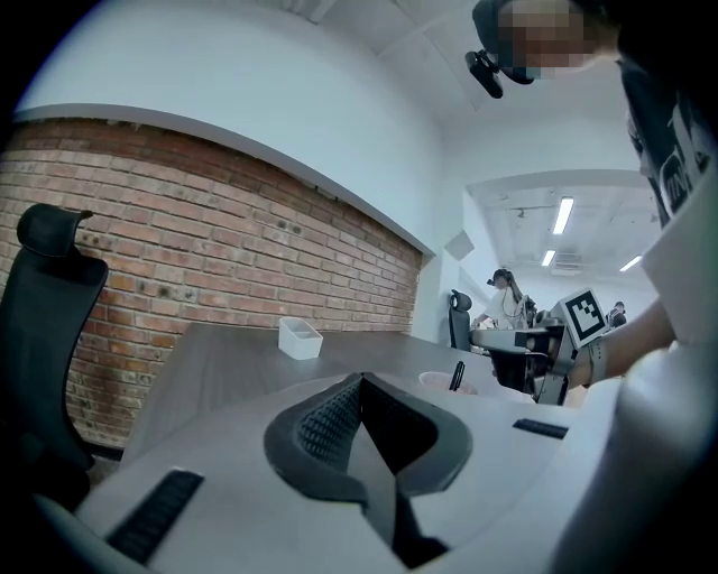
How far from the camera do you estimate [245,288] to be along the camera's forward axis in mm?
589

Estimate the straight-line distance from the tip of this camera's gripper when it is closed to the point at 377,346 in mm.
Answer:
652

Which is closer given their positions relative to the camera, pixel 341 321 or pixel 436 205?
pixel 341 321

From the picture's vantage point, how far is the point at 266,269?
642 mm

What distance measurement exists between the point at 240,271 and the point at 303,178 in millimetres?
483

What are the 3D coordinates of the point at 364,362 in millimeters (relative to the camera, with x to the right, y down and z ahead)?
(16, 244, 512)

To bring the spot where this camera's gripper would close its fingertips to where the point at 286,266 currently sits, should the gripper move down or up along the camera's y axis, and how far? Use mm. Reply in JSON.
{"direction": "up", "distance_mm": 141}

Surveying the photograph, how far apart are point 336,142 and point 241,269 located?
70.8cm

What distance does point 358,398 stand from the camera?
0.096 meters

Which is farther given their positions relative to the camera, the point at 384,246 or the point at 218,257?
the point at 384,246

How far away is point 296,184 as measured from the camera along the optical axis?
69.0cm

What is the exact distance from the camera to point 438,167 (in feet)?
4.470

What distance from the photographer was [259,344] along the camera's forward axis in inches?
18.22

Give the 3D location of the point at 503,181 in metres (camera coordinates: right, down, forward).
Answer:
(1.271, -0.933, 1.078)

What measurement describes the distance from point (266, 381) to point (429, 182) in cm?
163.0

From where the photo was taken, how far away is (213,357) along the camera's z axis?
0.305m

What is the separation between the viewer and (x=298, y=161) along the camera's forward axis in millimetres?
559

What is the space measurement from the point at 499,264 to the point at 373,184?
5580 millimetres

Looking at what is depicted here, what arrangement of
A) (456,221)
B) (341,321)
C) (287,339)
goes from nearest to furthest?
(287,339)
(341,321)
(456,221)

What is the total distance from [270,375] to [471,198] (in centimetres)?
202.0

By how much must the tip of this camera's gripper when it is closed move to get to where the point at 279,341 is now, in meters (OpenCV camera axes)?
(-0.247, 0.113, 0.361)

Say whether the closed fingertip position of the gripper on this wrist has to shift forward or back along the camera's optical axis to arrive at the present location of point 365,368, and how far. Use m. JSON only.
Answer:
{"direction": "forward", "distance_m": 0.353}

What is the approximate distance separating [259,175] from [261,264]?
38.3 cm

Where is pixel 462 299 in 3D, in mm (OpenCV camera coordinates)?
(853, 111, 1264)

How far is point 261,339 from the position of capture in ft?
1.694

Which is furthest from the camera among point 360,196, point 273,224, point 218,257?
point 360,196

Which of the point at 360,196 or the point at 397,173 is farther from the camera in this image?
the point at 397,173
